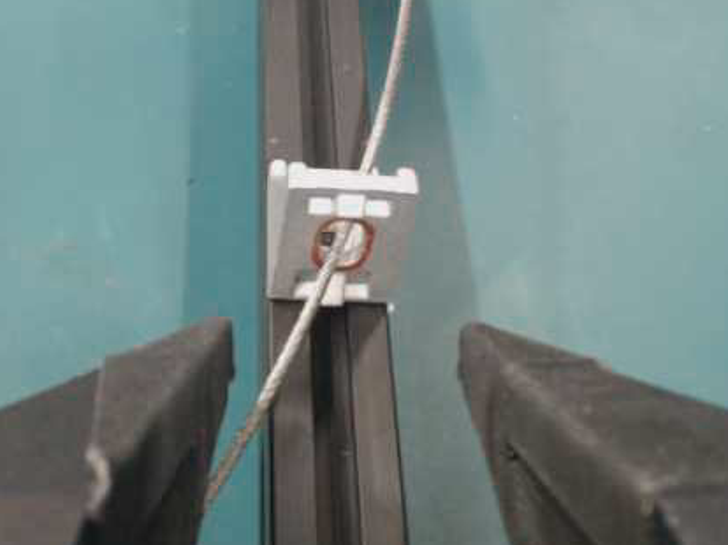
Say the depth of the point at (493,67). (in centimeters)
I'd say 28.7 cm.
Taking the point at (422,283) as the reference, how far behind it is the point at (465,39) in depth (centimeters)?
Just about 5.4 cm.
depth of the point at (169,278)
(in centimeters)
The point at (169,278) sits about 22.8 cm away.
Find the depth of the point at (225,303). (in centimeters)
Approximately 22.7 cm.
